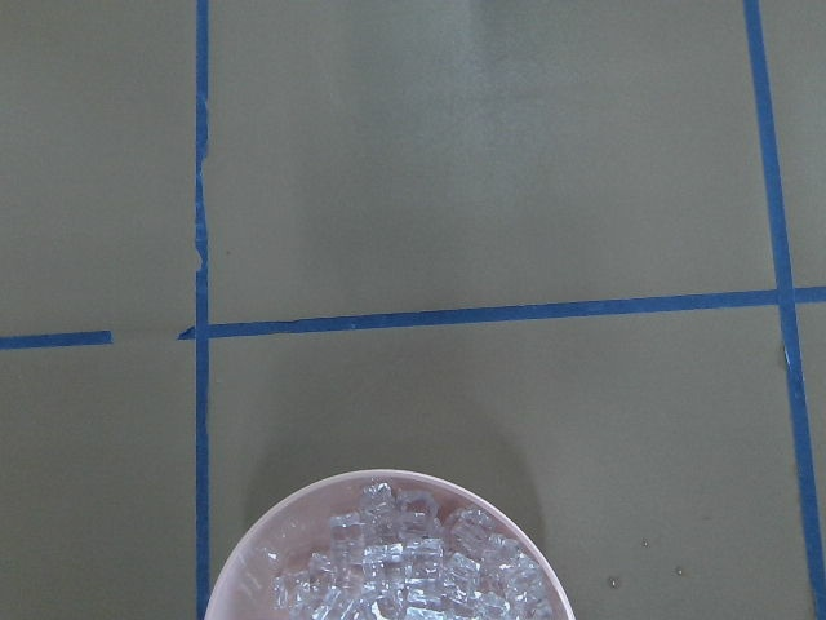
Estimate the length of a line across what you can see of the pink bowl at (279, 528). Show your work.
Real size ≈ 16.0 cm
Edge pixels: (236, 545), (534, 545)
Size in pixels = 534 - 236 = 298 px
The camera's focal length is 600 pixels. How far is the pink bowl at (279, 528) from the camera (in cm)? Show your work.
Depth = focal length * real size / size in pixels = 600 * 16.0 / 298 = 32.2 cm
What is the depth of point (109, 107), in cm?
47.3
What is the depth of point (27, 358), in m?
0.460
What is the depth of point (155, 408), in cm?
44.3
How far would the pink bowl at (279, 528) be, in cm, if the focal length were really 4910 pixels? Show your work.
Depth = focal length * real size / size in pixels = 4910 * 16.0 / 298 = 263.6 cm
